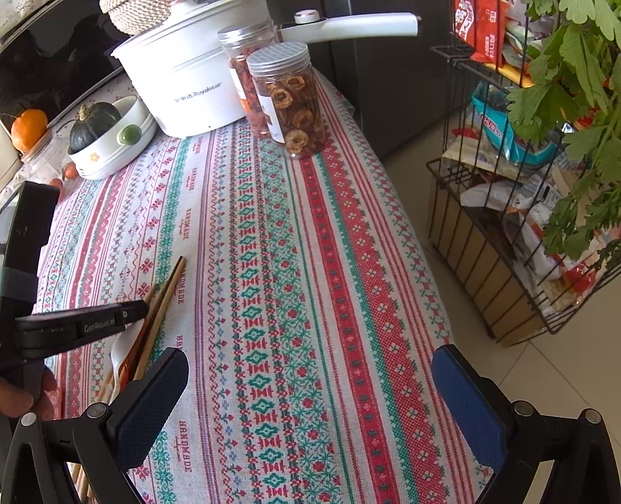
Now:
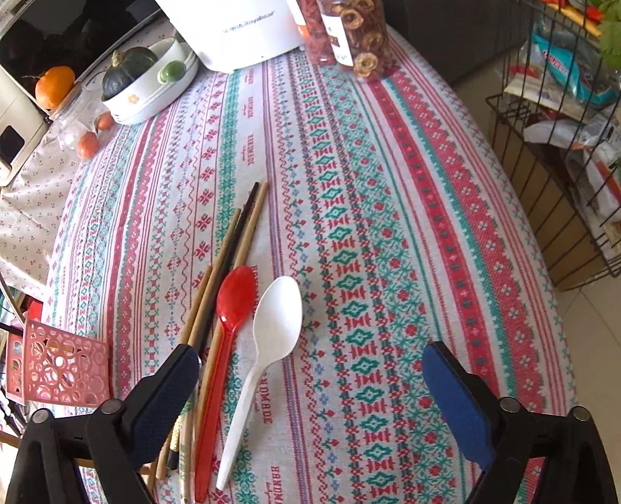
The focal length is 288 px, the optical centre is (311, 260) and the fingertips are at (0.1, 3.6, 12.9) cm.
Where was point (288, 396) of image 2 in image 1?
[201, 429]
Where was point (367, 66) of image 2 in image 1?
[298, 143]
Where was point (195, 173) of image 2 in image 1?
[140, 241]
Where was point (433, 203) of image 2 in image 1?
[338, 285]
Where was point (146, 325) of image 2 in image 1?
[92, 377]
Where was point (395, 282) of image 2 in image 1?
[296, 360]
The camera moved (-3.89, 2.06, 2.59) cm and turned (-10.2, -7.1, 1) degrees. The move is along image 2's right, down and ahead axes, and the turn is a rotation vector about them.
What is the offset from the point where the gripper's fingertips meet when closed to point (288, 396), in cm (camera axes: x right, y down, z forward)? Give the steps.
Match in image 1: (201, 429)
Lens distortion: too large to triangulate
Depth ≈ 16.9 cm
Right of the camera ≈ -1.5 cm
Down from the camera ≈ 8.6 cm
Offset = (right, down, depth) - fingertips = (-1.5, 8.6, 16.9) - (0.1, 3.6, 12.9) = (-1.6, 5.0, 4.0) cm
Between the fingers? no
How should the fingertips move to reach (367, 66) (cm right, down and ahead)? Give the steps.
Match in image 1: (298, 143)
Lens distortion: too large to triangulate
Depth ≈ 23.7 cm
Right of the camera ≈ 5.6 cm
Down from the camera ≈ -19.6 cm
Offset = (right, down, depth) - fingertips = (5.6, -19.6, 23.7) - (0.1, 3.6, 12.9) = (5.5, -23.2, 10.8) cm
Between the fingers? no
